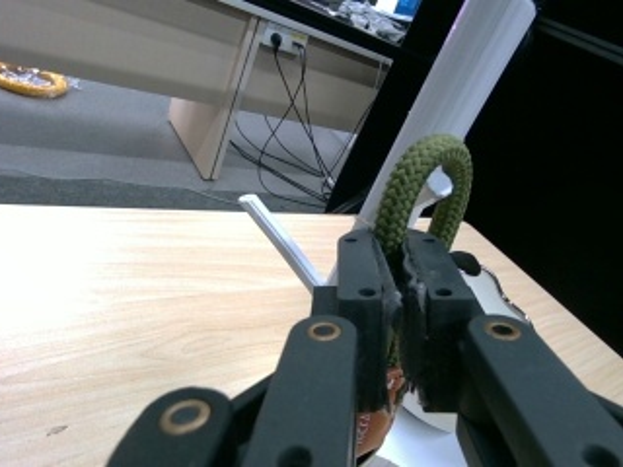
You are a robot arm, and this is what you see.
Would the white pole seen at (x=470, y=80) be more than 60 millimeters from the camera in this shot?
yes
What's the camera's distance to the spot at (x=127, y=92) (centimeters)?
221.2 centimeters
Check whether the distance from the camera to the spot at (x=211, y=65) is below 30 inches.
no
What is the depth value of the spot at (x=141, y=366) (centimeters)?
27.9 centimeters
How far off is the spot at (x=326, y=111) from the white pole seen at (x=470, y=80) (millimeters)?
1625 millimeters
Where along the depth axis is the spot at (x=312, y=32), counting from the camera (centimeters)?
127.2 centimeters
